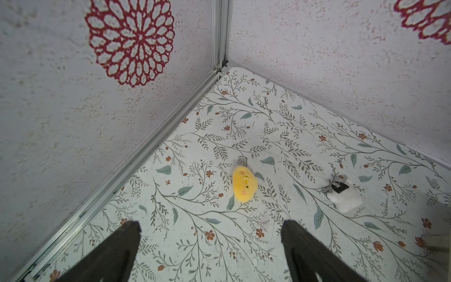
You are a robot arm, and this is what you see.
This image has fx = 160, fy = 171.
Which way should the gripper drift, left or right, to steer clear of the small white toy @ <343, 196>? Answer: Left.
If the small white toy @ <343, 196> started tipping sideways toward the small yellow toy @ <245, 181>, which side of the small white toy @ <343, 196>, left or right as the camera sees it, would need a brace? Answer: Left.
